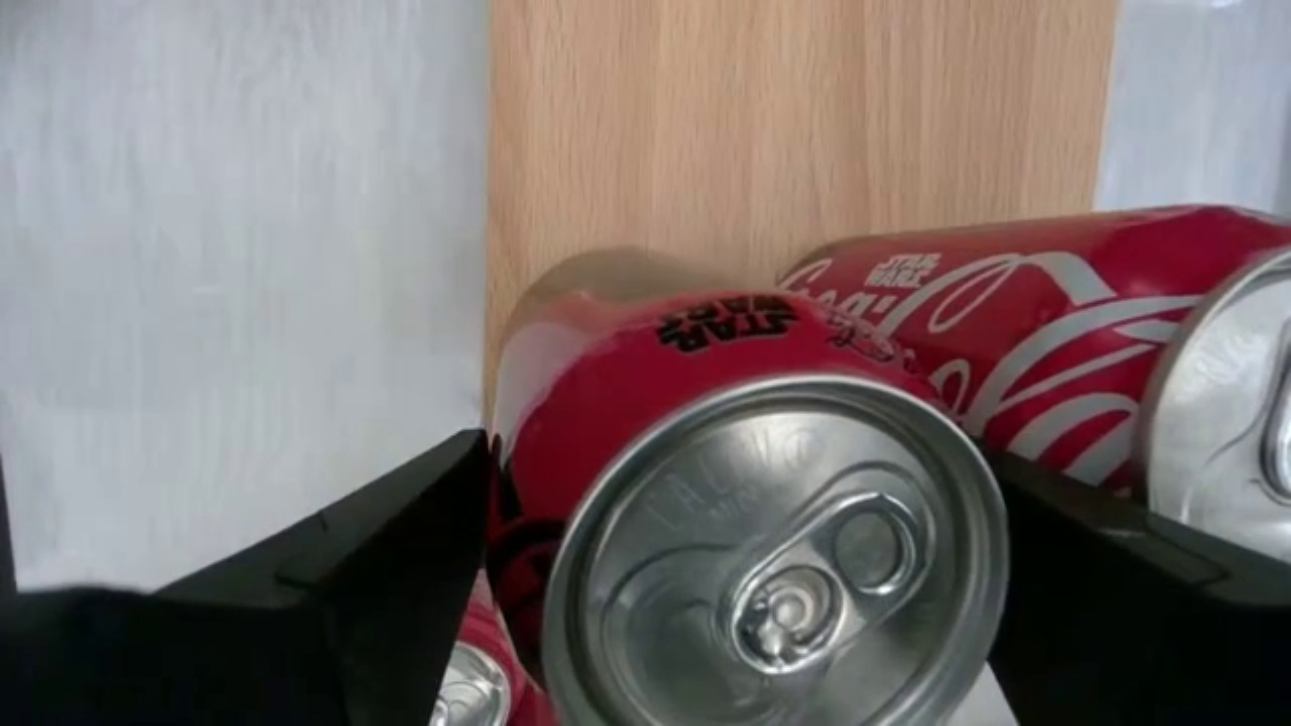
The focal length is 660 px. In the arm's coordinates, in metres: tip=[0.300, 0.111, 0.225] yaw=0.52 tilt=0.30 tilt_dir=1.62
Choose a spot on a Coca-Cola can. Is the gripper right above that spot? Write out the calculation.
Coca-Cola can: pixel (777, 545)
Spot straight below the gripper: (705, 474)
Error right in the picture ≈ 0.000 m
Error up in the picture ≈ 0.001 m
Picture right, in the arm's axes = (cos(yaw), sin(yaw)) = (cos(0.52), sin(0.52)) = (0.868, 0.497)
Picture up, in the arm's axes = (-sin(yaw), cos(yaw)) = (-0.497, 0.868)
Move = error right * picture right + error up * picture up = 0.000 * (0.868, 0.497) + 0.001 * (-0.497, 0.868) = (0.000, 0.001) m
New position = tip + move = (0.300, 0.111) + (0.000, 0.001) = (0.300, 0.112) m
Length of the move = sqrt(0.000^2 + 0.001^2) = 0.001 m
Lined up (within 0.02 m)? 0.001 < 0.02, so yes
